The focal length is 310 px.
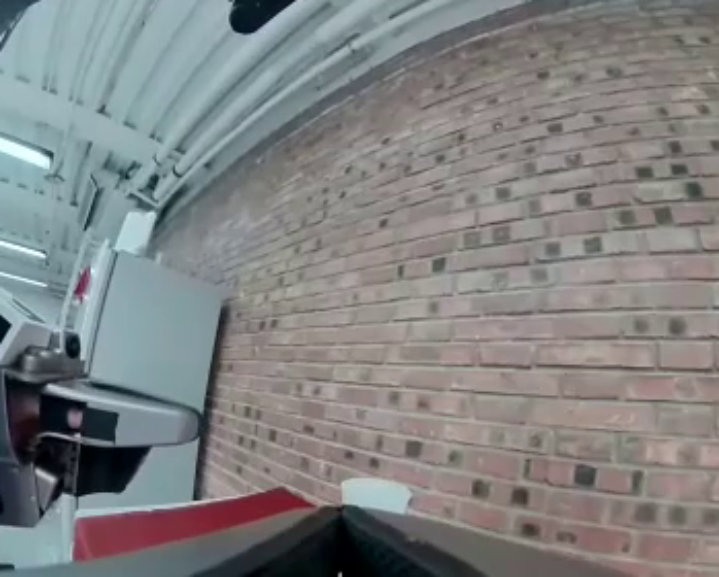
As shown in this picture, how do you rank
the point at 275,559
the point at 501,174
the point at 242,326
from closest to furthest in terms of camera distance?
the point at 275,559
the point at 501,174
the point at 242,326

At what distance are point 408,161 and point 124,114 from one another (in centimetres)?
233.3

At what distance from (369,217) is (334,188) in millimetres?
259

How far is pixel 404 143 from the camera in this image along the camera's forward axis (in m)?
1.054

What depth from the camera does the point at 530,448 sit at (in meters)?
0.530

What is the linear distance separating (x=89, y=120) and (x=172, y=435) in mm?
2923

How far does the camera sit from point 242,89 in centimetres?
163.9

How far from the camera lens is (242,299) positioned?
1.360m

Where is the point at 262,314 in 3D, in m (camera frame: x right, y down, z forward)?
(-0.390, 0.096, 1.223)

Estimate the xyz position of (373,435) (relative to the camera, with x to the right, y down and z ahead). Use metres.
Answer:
(0.041, 0.380, 0.748)

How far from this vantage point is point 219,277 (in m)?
1.586

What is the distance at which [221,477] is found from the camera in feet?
3.502

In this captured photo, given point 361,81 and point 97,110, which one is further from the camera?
point 97,110

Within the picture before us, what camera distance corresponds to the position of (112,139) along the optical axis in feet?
6.598

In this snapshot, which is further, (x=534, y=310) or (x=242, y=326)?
(x=242, y=326)

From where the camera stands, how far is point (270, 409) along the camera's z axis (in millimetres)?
1015

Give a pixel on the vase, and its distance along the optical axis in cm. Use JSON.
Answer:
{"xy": [375, 499], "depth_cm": 27.9}

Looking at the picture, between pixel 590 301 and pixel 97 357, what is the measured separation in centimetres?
144.4
